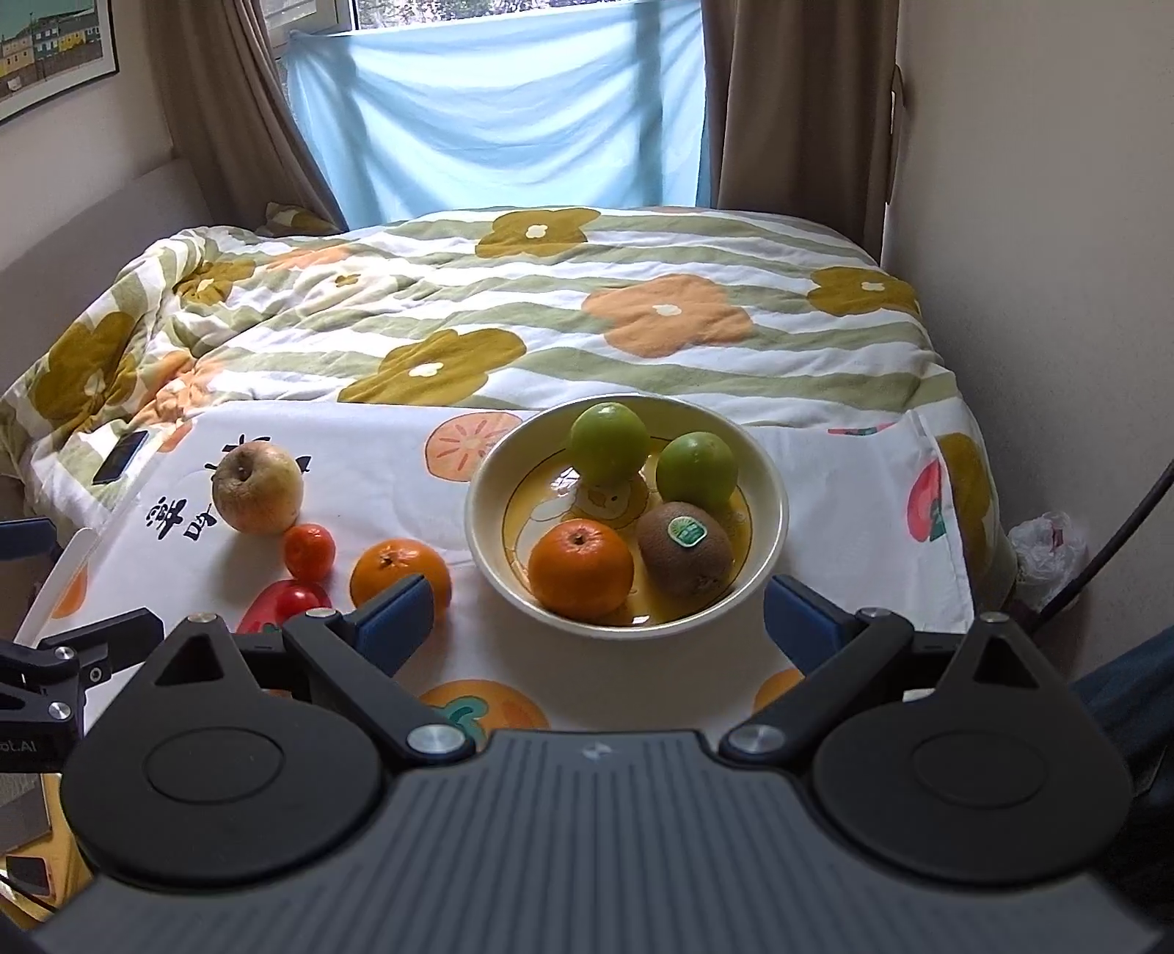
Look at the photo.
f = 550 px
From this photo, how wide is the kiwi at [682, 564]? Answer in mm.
Around 49 millimeters, I'd say.
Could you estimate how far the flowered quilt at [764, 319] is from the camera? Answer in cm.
I'd say 88.6 centimeters.
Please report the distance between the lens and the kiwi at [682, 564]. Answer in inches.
11.4 inches, roughly.
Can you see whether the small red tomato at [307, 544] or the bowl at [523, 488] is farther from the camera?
The bowl.
